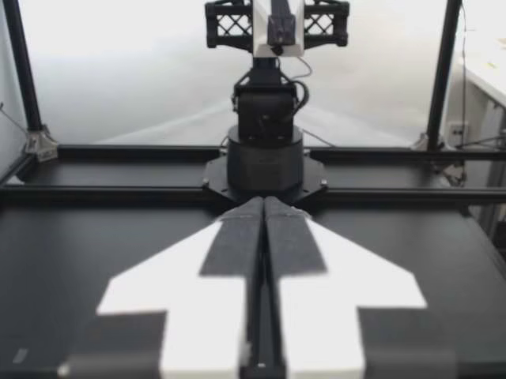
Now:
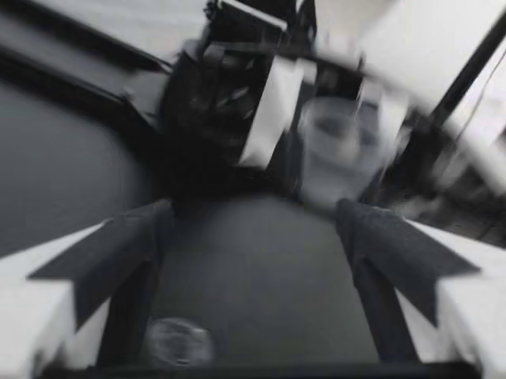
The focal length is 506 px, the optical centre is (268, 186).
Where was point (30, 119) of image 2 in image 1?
[154, 225]
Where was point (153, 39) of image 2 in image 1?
[208, 131]
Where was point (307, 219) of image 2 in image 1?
[361, 219]
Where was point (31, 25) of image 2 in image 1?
[127, 162]
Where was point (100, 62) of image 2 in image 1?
[180, 167]
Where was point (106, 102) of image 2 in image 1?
[195, 194]
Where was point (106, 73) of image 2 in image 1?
[187, 173]
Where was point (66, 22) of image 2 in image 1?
[147, 149]
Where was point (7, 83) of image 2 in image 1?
[131, 208]
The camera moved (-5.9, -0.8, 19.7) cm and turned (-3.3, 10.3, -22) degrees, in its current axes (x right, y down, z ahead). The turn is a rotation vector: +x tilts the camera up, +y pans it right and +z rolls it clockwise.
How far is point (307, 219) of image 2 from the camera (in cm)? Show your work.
Same point in image 1: (361, 219)
Lens distortion: small
Without the rotation = (361, 219) rotated by (3.3, -10.3, 22) degrees = (258, 205)
Shift in x = 258 − 307 = -49 px
Pixels from centre = 258 − 268 = -10 px
Depth = (focal length × move right − pixels from centre × move ahead) / shift = (506 × (-5.9) − (-10) × 19.7) / (-49) = (-2985.4 − (-197)) / (-49) = -2788.4 / (-49) = 56.9 cm
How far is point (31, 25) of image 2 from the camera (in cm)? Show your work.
Same point in image 1: (127, 162)
Lens distortion: small
Without the rotation = (127, 162) rotated by (3.3, -10.3, 22) degrees = (51, 58)
Shift in y = 58 − 25 = 33 px
Pixels from centre = 58 − 186 = -128 px
Depth = (focal length × move down − pixels from centre × move ahead) / shift = (506 × (-0.8) − (-128) × 19.7) / 33 = (-404.8 − (-2521.6)) / 33 = 2116.8 / 33 = 64.1 cm
